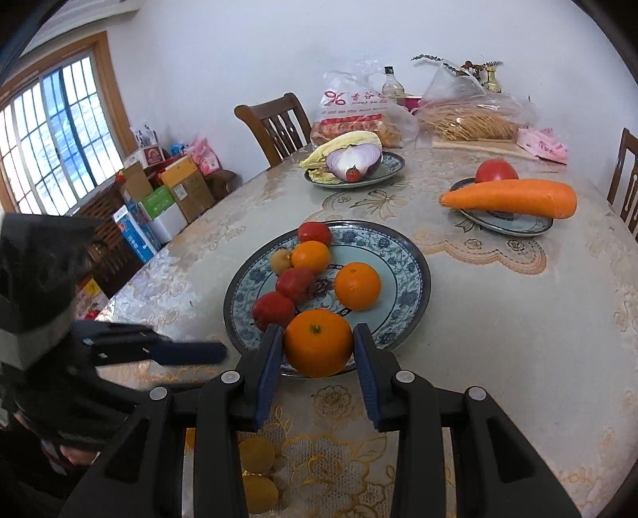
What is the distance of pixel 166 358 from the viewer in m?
0.14

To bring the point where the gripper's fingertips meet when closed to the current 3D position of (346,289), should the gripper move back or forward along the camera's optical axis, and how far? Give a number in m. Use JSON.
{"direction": "forward", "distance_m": 0.044}

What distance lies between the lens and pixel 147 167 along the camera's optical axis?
4.316 feet

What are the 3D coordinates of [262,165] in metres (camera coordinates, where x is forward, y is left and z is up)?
(1.500, 0.379, 0.681)

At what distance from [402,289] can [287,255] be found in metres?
0.11

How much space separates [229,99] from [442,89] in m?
1.29

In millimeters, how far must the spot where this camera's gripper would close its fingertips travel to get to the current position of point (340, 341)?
22

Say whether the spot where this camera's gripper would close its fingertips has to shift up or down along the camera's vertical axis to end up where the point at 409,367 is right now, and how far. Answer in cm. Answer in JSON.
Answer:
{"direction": "down", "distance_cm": 3.0}

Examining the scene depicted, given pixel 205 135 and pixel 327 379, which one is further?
pixel 205 135

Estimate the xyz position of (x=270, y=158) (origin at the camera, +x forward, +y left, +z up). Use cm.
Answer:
(78.1, 17.2, 37.8)

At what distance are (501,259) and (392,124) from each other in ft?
1.40

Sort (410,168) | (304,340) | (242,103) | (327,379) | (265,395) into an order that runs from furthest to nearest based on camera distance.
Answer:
(242,103) → (410,168) → (327,379) → (304,340) → (265,395)

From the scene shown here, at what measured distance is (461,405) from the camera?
0.201 feet

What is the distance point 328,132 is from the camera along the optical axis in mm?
549

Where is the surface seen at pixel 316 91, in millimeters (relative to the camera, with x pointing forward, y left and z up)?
(1021, 15, 903)

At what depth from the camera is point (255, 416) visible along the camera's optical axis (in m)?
0.06

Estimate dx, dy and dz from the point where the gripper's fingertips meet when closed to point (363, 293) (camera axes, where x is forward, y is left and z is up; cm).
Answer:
(3.9, -2.9, 1.9)

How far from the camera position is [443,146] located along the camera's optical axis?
458 mm

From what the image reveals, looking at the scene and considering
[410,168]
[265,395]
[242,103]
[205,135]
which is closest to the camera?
[265,395]

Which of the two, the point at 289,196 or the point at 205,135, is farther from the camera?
the point at 205,135

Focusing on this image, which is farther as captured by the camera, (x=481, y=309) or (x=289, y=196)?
(x=289, y=196)

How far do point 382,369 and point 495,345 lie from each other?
4.61 inches

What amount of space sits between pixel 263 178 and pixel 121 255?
1.61 metres

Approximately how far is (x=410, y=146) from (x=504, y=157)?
0.23 m

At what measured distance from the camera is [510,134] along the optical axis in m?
0.41

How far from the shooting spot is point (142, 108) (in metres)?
1.33

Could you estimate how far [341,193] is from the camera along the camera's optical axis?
36.1 cm
